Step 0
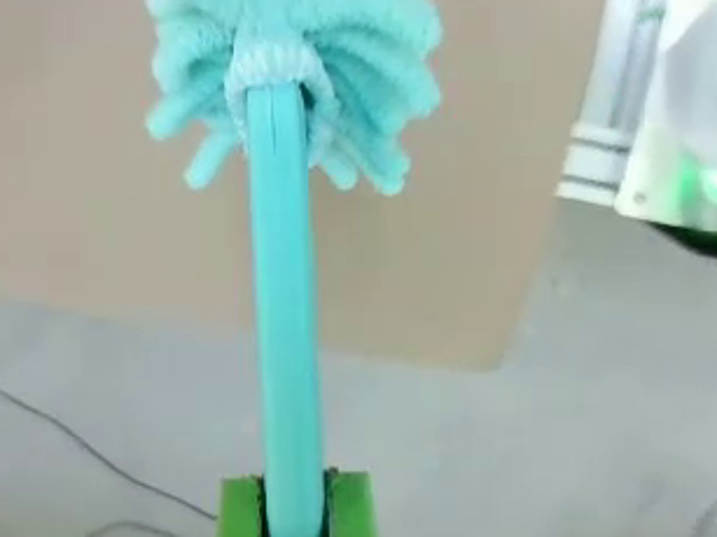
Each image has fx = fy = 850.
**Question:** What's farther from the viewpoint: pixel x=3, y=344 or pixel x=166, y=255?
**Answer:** pixel x=3, y=344

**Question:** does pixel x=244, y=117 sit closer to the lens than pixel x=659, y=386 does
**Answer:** yes

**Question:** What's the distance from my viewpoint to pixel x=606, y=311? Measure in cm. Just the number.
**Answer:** 153

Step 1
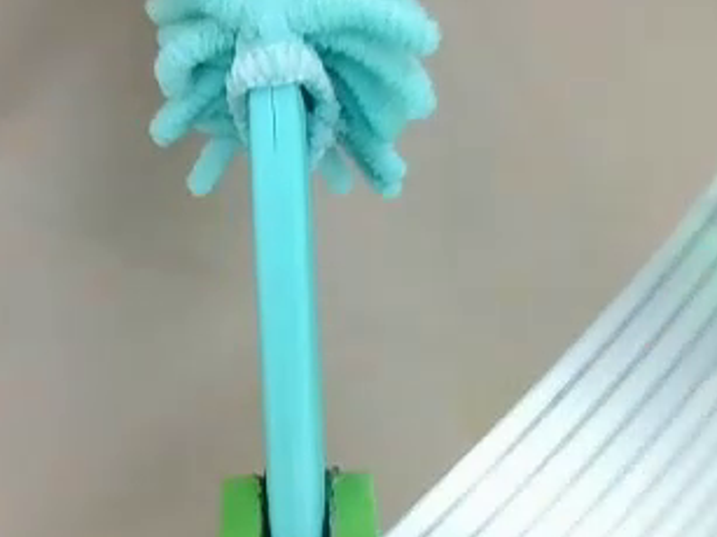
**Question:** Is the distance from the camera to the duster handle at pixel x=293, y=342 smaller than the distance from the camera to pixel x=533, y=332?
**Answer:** yes

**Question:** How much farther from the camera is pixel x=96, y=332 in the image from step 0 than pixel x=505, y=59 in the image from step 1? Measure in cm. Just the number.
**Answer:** 101

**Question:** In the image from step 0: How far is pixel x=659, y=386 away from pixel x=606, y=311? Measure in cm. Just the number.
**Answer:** 22

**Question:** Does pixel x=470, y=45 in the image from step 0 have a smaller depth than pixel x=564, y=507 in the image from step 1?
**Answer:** yes

